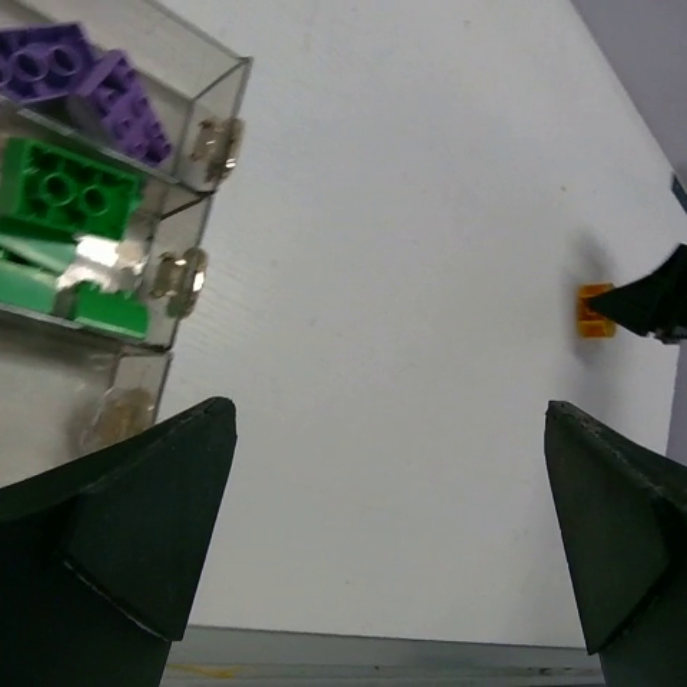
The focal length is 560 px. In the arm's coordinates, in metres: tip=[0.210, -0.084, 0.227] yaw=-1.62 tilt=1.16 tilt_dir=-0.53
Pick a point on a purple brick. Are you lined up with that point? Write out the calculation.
Purple brick: pixel (35, 65)
Going straight down, the gripper lands at: (135, 399)
Gap right in the picture ≈ -0.045 m
Gap up in the picture ≈ 0.156 m
Picture right, in the arm's axes = (cos(yaw), sin(yaw)) = (cos(-1.62), sin(-1.62)) = (-0.049, -0.999)
Picture up, in the arm's axes = (-sin(yaw), cos(yaw)) = (0.999, -0.049)
Move = gap right · picture right + gap up · picture up = -0.045 · (-0.049, -0.999) + 0.156 · (0.999, -0.049) = (0.158, 0.037) m
Target = tip + move = (0.210, -0.084) + (0.158, 0.037) = (0.368, -0.047) m
Distance to move = √(0.158² + 0.037²) = 0.162 m
Lined up (within 0.02 m)? 0.162 ≥ 0.02, so no
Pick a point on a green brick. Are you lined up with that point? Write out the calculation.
Green brick: pixel (60, 193)
Going straight down, the gripper lands at: (135, 399)
Gap right in the picture ≈ -0.038 m
Gap up in the picture ≈ 0.090 m
Picture right, in the arm's axes = (cos(yaw), sin(yaw)) = (cos(-1.62), sin(-1.62)) = (-0.049, -0.999)
Picture up, in the arm's axes = (-sin(yaw), cos(yaw)) = (0.999, -0.049)
Move = gap right · picture right + gap up · picture up = -0.038 · (-0.049, -0.999) + 0.090 · (0.999, -0.049) = (0.092, 0.034) m
Target = tip + move = (0.210, -0.084) + (0.092, 0.034) = (0.302, -0.050) m
Distance to move = √(0.092² + 0.034²) = 0.098 m
Lined up (within 0.02 m)? 0.098 ≥ 0.02, so no
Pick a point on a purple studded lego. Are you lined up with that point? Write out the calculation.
Purple studded lego: pixel (110, 106)
Going straight down, the gripper lands at: (135, 399)
Gap right in the picture ≈ -0.019 m
Gap up in the picture ≈ 0.137 m
Picture right, in the arm's axes = (cos(yaw), sin(yaw)) = (cos(-1.62), sin(-1.62)) = (-0.049, -0.999)
Picture up, in the arm's axes = (-sin(yaw), cos(yaw)) = (0.999, -0.049)
Move = gap right · picture right + gap up · picture up = -0.019 · (-0.049, -0.999) + 0.137 · (0.999, -0.049) = (0.138, 0.012) m
Target = tip + move = (0.210, -0.084) + (0.138, 0.012) = (0.348, -0.072) m
Distance to move = √(0.138² + 0.012²) = 0.139 m
Lined up (within 0.02 m)? 0.139 ≥ 0.02, so no
